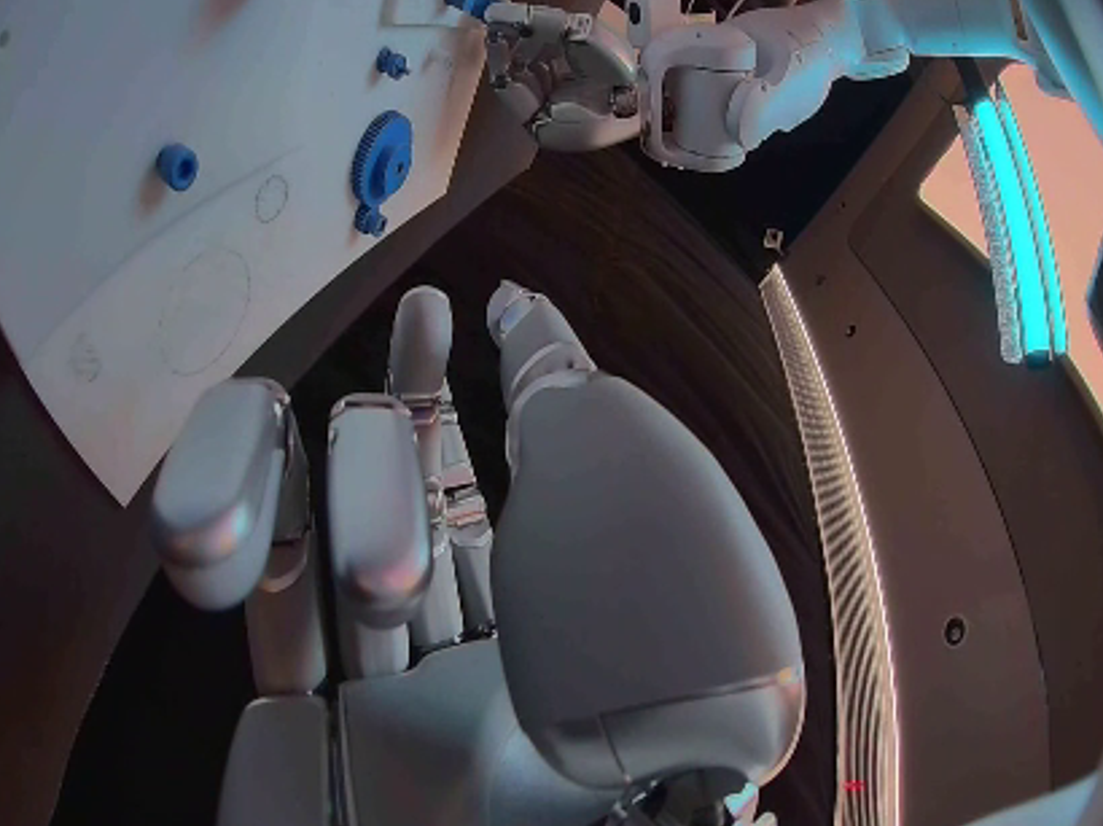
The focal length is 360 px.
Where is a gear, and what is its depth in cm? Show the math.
Pixel: (383, 154)
Edges: (355, 230), (402, 113)
Span in the image = √((402 − 355)² + (230 − 113)²) = 126 px
Actual span ≈ 8.2 cm
Depth = focal length × actual span ÷ span in the image = 360 × 8.2 ÷ 126 = 23.4 cm
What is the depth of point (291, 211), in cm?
18.3
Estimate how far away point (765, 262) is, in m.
2.315
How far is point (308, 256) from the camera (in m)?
0.223
